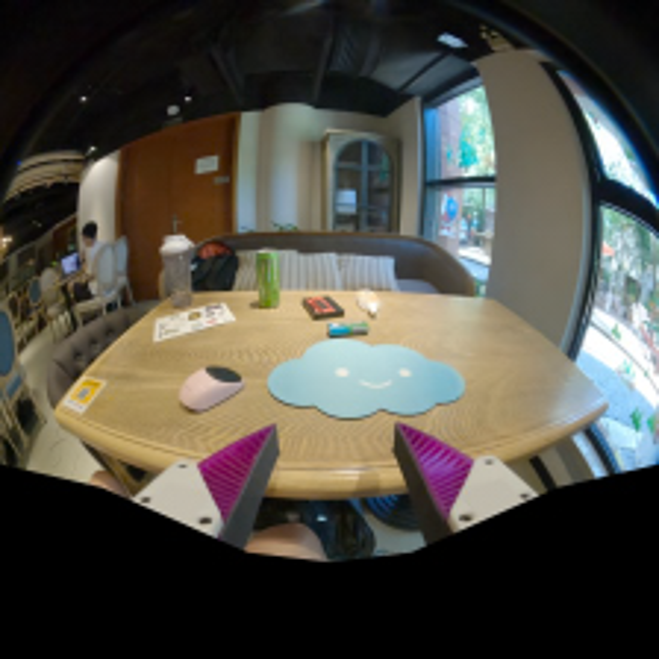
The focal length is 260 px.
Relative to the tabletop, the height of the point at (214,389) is one inch.
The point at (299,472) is zero inches above the tabletop.
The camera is ten inches above the tabletop.
